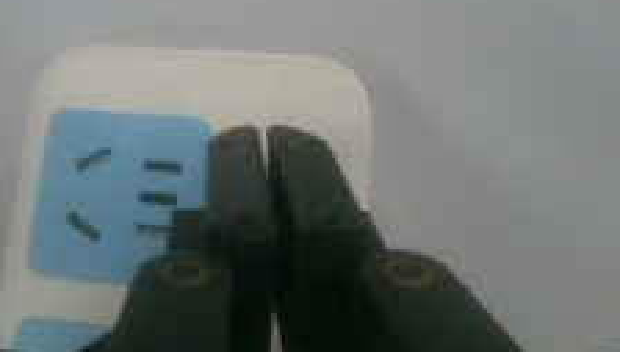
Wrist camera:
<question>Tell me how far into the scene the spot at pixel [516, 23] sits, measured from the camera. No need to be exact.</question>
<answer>About 16 cm</answer>
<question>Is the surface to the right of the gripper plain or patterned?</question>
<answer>Plain, with no pattern</answer>
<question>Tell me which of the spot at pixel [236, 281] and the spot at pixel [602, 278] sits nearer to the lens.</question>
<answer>The spot at pixel [236, 281]</answer>
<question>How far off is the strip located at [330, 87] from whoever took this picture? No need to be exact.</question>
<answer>About 13 cm</answer>
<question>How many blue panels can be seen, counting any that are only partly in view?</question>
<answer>There are two blue panels, one of them only partly in view.</answer>
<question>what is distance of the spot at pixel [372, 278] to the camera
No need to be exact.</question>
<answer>About 7 cm</answer>
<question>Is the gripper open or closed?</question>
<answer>Closed, or almost closed</answer>
